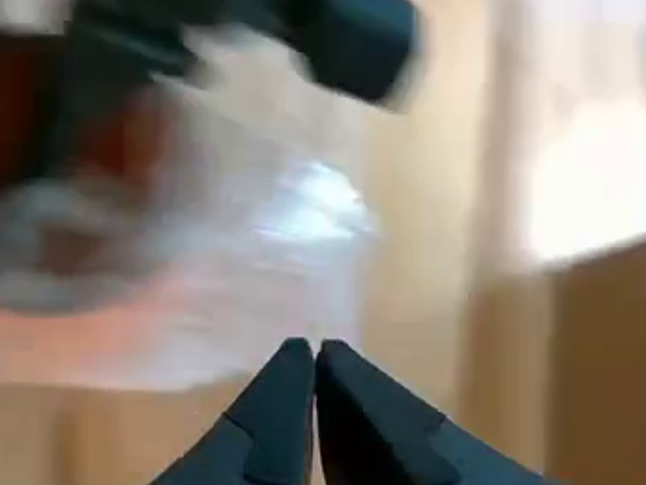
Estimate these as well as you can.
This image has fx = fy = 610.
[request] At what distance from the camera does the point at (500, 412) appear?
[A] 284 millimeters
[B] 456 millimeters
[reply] [A] 284 millimeters
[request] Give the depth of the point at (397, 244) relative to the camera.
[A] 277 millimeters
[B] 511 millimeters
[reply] [A] 277 millimeters
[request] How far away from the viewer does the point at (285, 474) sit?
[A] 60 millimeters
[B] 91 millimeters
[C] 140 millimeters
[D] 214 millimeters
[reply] [A] 60 millimeters
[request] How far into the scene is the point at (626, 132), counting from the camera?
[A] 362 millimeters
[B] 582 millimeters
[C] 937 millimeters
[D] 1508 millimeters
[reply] [A] 362 millimeters
